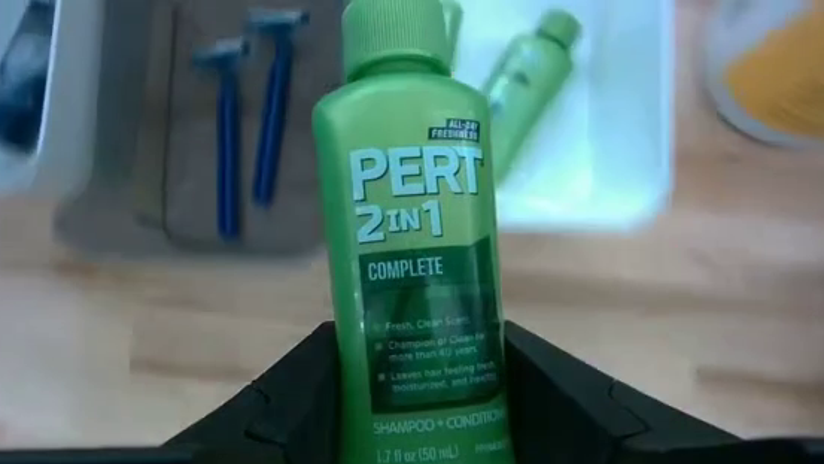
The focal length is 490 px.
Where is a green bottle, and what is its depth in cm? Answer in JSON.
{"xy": [401, 124], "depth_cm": 8.9}
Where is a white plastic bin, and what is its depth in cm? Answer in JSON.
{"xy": [589, 181], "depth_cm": 28.3}
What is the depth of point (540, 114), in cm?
27.0
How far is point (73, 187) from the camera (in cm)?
27.1
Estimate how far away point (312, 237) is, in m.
0.301
